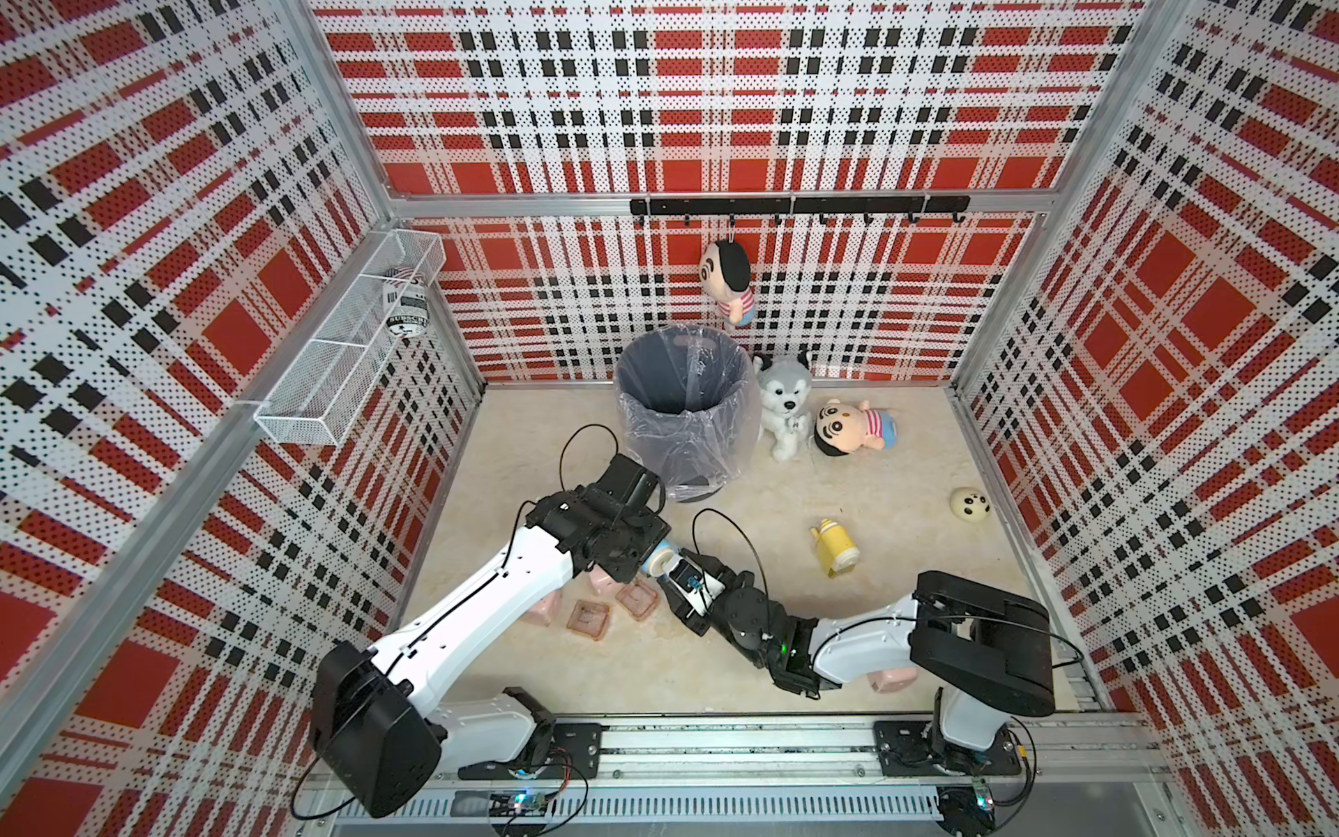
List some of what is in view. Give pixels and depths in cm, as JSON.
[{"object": "grey bin with plastic liner", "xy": [688, 397], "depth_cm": 99.0}, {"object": "yellow pencil sharpener", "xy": [837, 550], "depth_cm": 88.5}, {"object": "translucent pink sharpener tray", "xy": [591, 620], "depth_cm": 87.9}, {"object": "pink sharpener", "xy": [543, 612], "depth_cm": 82.4}, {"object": "pink sharpener near bin", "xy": [605, 586], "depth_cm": 86.1}, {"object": "hanging cartoon boy doll", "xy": [727, 270], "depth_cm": 92.5}]
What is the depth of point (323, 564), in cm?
77.1
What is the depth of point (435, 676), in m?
0.419
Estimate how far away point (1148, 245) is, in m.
0.757
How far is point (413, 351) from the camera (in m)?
1.027
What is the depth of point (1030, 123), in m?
0.833
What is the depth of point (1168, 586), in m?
0.736
